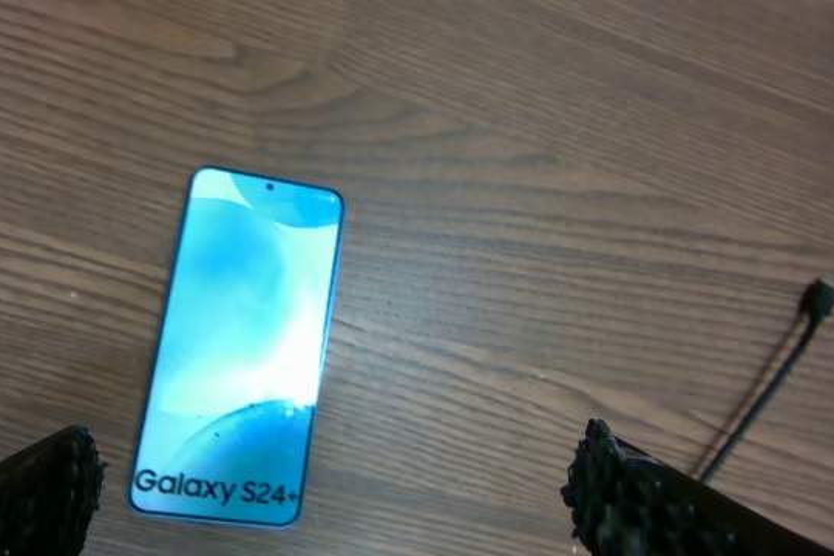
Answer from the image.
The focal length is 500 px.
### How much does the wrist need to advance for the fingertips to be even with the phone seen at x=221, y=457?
92 millimeters

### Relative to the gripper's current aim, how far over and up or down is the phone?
53 millimeters left, 95 millimeters down

